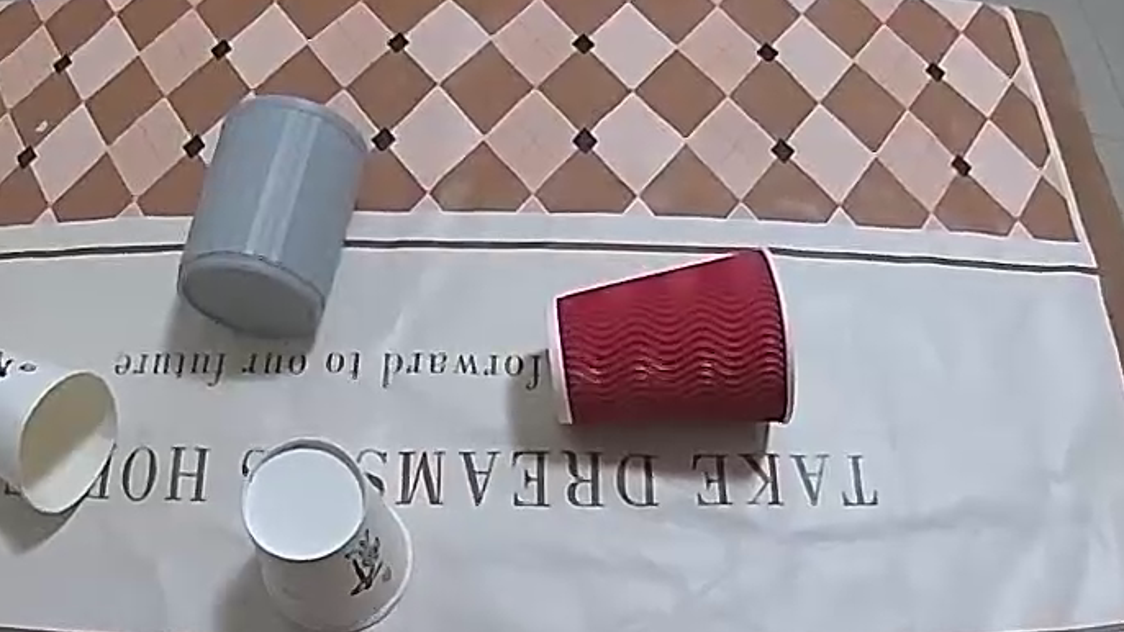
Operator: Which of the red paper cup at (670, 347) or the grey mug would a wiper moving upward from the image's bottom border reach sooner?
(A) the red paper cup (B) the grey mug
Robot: A
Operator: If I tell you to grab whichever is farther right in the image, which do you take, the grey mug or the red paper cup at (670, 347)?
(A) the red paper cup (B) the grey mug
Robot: A
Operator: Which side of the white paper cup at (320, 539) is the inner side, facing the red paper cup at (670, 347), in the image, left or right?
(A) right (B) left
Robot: A
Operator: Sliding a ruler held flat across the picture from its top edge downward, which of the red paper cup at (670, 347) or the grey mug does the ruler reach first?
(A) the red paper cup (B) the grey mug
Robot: B
